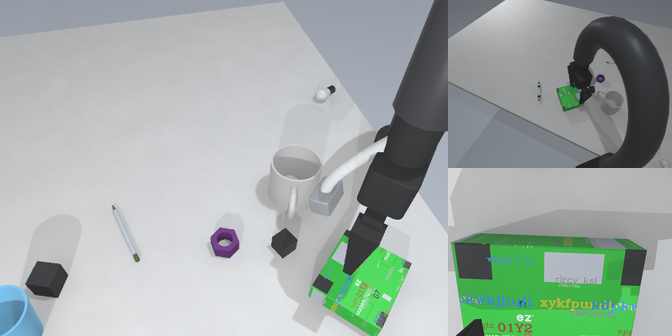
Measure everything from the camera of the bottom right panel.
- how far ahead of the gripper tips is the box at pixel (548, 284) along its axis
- 29 millimeters
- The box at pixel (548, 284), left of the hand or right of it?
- left
